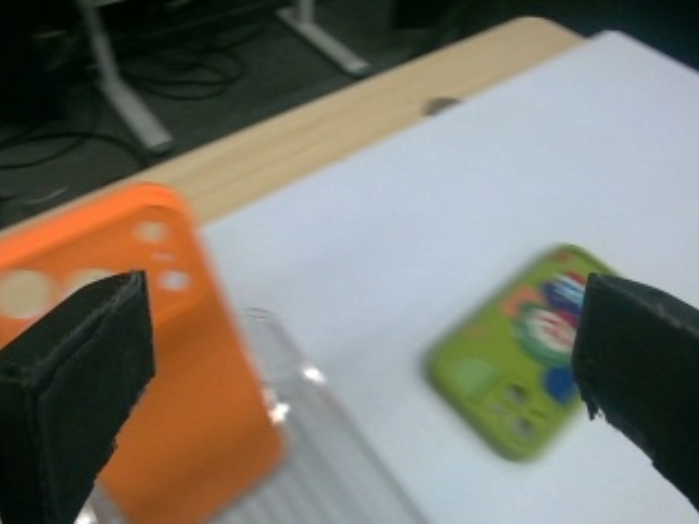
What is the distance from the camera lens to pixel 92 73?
1.539 meters

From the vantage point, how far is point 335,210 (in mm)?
350

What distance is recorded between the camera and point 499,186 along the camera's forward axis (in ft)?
1.256

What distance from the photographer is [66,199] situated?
1.226m

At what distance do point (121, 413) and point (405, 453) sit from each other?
203 mm

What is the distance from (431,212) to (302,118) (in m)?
0.169

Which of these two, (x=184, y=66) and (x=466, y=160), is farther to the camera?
(x=184, y=66)

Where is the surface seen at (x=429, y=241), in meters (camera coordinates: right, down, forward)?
(0.056, -0.015, 0.342)

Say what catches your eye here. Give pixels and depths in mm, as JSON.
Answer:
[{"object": "orange phone case", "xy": [199, 398], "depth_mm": 180}]

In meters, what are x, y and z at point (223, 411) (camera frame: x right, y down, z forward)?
(-0.051, 0.061, 0.189)

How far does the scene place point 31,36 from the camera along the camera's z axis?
110.3cm

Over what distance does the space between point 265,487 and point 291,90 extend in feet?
5.001

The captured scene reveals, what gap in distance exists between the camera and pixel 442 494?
24.3 cm

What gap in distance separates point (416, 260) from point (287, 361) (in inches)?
4.50

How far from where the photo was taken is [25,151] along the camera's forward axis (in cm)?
130.7

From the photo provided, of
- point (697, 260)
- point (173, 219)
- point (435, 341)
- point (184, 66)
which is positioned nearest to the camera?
point (173, 219)

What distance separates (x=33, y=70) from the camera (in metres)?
1.166

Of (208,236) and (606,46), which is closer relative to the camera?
(208,236)
